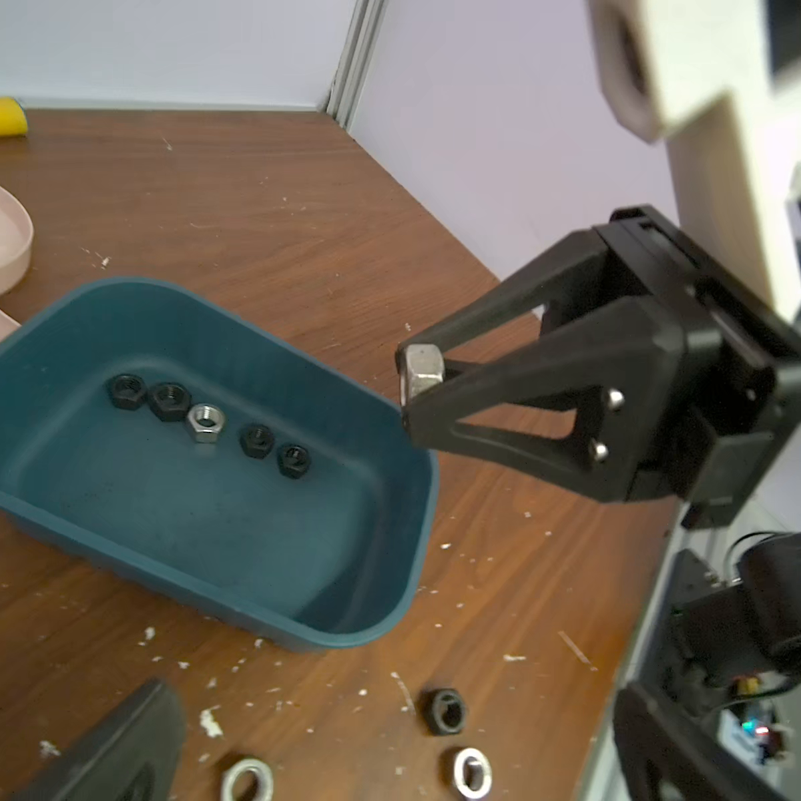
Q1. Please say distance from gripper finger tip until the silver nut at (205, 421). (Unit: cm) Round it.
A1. Roughly 27 cm.

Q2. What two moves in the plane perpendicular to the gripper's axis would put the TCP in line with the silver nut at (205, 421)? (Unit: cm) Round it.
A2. The gripper should go 13 cm to the left and 5 cm down.

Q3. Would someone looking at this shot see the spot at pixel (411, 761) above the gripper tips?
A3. No.

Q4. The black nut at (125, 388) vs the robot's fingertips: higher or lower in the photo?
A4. The black nut at (125, 388) is higher in the photo.

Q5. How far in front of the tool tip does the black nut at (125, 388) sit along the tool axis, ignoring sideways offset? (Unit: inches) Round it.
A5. Estimated 9 in.

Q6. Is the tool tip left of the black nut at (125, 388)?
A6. No

